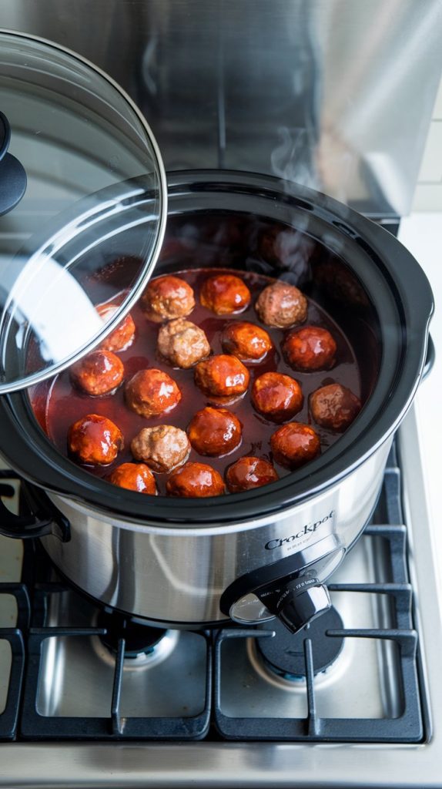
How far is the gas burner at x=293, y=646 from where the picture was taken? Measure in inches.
around 36.6 in
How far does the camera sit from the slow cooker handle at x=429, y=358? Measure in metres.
around 0.891 m
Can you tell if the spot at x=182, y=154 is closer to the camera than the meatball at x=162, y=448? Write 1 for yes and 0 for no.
0
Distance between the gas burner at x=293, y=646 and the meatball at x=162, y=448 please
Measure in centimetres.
around 18.7 cm
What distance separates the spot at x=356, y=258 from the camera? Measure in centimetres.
around 91.5 cm
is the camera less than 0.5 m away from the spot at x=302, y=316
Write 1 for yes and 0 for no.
0
